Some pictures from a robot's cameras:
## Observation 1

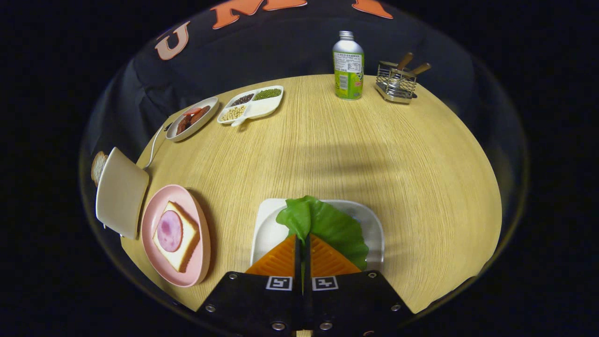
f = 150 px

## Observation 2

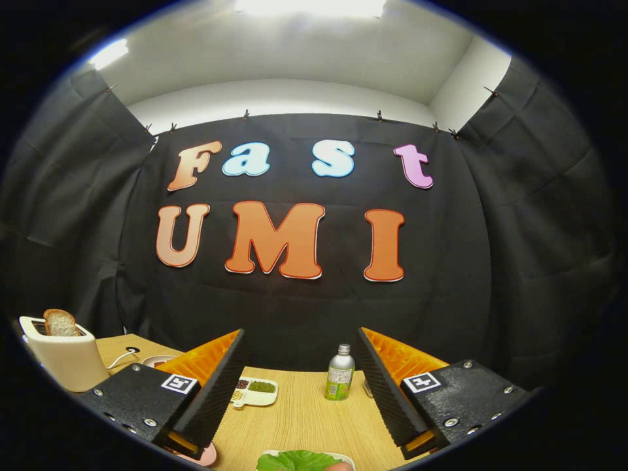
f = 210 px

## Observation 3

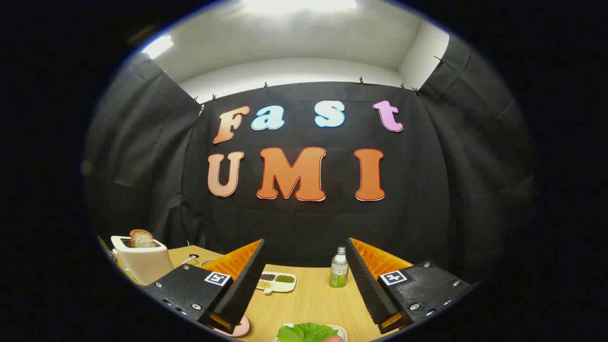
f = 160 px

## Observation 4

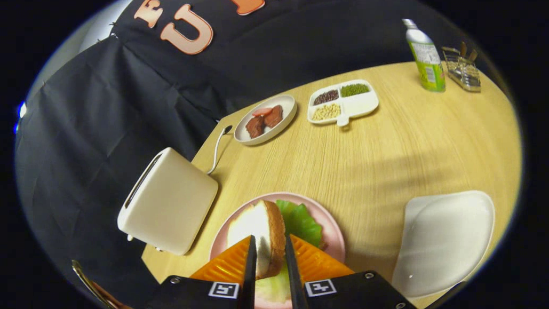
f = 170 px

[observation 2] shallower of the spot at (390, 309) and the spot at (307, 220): spot at (390, 309)
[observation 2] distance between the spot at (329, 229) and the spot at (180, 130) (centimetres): 136.6
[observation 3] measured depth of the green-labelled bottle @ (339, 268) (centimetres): 40.8
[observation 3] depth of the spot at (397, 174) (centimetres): 79.7
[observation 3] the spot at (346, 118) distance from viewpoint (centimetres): 94.0
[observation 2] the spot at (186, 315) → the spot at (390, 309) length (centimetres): 85.4
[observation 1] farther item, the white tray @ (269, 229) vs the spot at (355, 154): spot at (355, 154)
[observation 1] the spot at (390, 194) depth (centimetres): 17.4
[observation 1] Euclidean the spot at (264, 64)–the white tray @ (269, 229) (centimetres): 64.3
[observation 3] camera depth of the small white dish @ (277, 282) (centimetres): 42.5
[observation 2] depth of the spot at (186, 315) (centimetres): 76.0
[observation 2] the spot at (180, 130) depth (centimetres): 115.3
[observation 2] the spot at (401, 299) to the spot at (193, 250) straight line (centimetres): 90.5
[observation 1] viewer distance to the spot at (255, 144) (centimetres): 25.9
